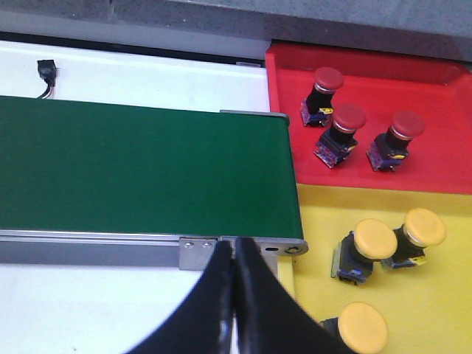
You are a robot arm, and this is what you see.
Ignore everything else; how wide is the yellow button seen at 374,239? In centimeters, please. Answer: 3.7 centimeters or so.
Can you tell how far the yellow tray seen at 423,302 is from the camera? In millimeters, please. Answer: Roughly 367 millimeters.
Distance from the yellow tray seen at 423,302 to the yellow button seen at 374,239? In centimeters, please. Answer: Straight line: 11.1 centimeters.
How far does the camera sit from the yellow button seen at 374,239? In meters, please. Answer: Close to 0.317 meters.
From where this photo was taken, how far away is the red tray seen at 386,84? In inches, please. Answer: Looks like 22.4 inches.
